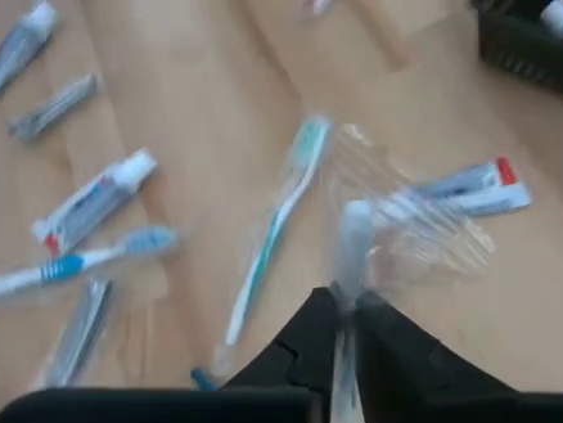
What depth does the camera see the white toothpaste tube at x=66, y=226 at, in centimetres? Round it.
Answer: 30
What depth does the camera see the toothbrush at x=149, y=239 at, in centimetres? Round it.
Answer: 28
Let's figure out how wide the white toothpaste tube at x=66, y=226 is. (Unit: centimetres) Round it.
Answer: 3
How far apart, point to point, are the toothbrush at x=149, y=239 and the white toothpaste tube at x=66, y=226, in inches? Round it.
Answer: 3
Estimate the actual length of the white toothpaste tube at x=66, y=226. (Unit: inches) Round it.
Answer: 4
